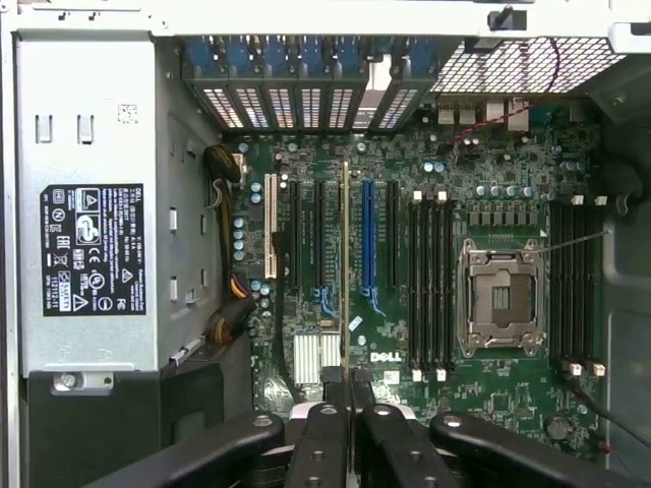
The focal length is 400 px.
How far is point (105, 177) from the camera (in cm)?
19.5
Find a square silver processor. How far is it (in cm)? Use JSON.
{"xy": [500, 284], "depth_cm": 34.5}
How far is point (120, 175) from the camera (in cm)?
19.5
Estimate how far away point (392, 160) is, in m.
0.345
